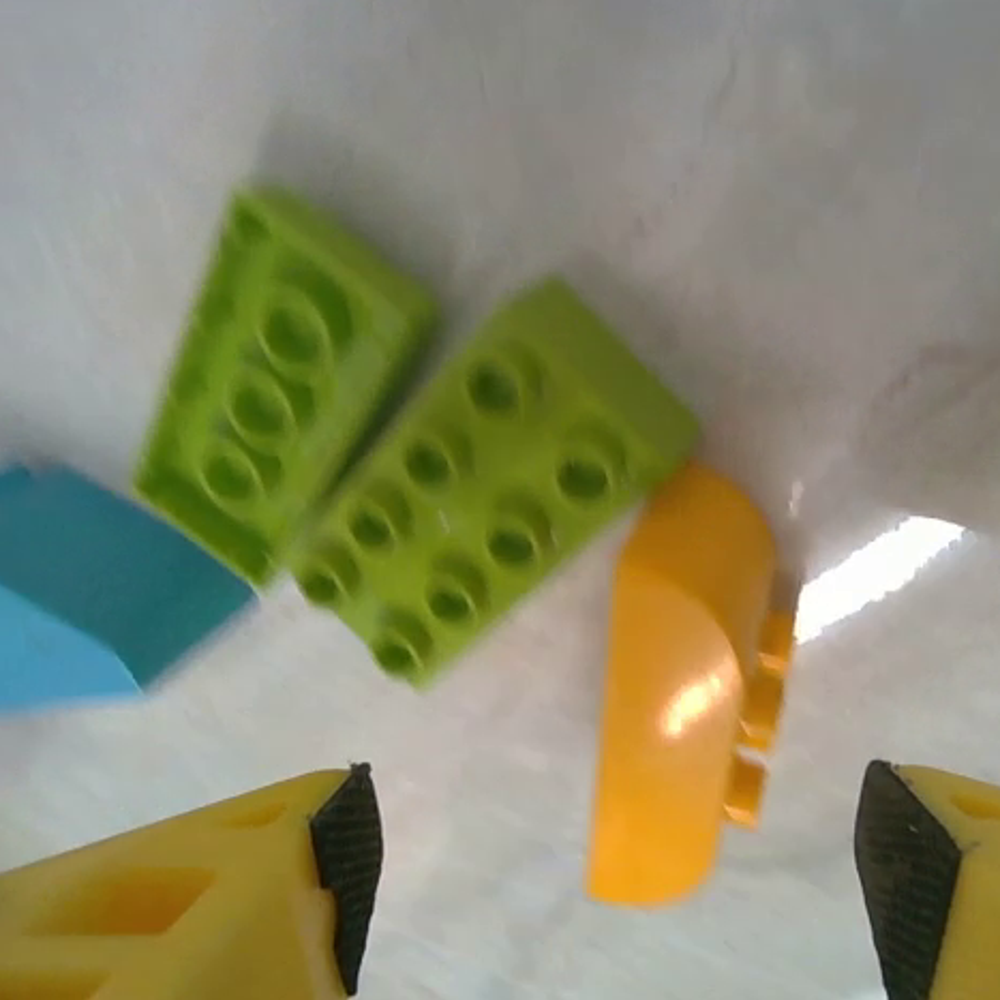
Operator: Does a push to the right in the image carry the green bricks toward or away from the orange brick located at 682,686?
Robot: Toward.
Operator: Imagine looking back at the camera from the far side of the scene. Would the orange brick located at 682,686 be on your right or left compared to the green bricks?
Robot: Left.
